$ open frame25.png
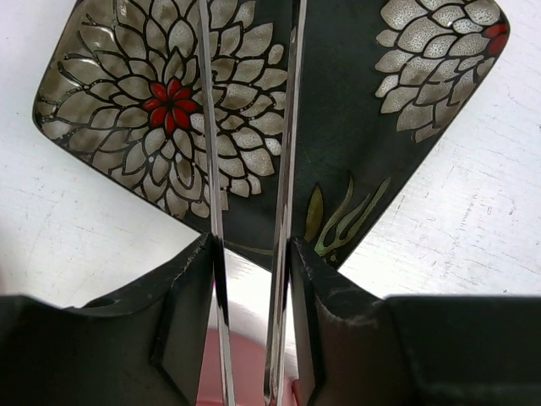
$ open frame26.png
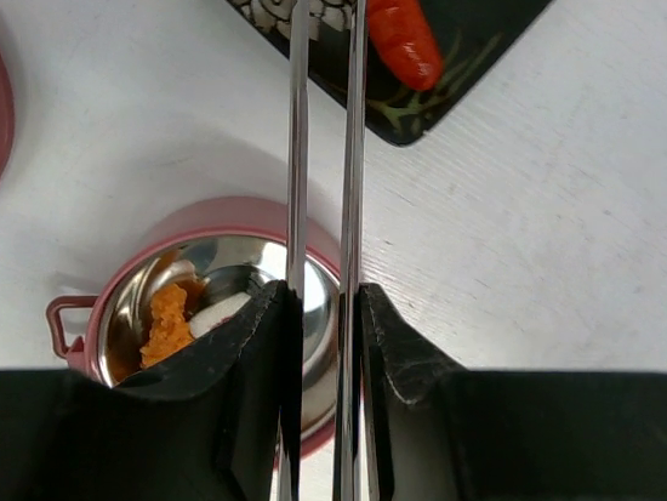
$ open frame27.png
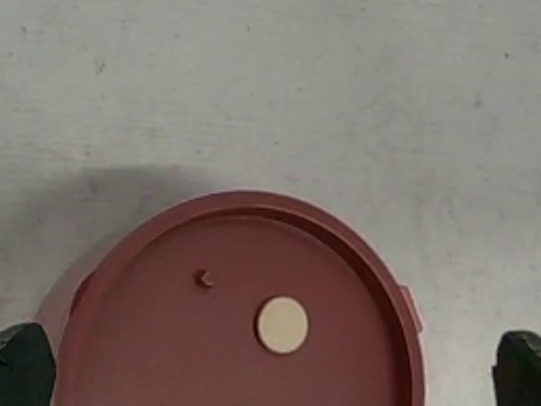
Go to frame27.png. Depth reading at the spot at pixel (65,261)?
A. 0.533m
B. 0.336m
B. 0.336m
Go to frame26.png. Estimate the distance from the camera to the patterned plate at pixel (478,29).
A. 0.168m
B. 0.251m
B. 0.251m
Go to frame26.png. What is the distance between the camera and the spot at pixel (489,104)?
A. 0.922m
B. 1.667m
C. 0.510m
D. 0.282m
D. 0.282m
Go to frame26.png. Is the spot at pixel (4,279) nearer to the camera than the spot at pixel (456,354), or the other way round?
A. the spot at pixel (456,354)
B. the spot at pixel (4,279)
B. the spot at pixel (4,279)
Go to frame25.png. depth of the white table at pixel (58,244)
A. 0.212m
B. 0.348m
A. 0.212m
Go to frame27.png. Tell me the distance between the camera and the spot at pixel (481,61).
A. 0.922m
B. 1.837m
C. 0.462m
C. 0.462m
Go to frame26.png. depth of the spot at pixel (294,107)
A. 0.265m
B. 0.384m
A. 0.265m
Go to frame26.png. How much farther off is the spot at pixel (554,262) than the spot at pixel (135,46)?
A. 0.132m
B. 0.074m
B. 0.074m
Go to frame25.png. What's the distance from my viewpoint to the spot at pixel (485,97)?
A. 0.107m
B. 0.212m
B. 0.212m
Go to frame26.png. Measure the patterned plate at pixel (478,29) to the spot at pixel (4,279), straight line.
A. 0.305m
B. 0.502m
A. 0.305m
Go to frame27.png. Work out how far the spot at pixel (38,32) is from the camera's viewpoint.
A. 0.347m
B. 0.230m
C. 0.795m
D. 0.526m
A. 0.347m
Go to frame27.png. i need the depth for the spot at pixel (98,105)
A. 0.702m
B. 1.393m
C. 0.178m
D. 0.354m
D. 0.354m
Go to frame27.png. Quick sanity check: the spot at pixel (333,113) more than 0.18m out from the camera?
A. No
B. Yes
B. Yes
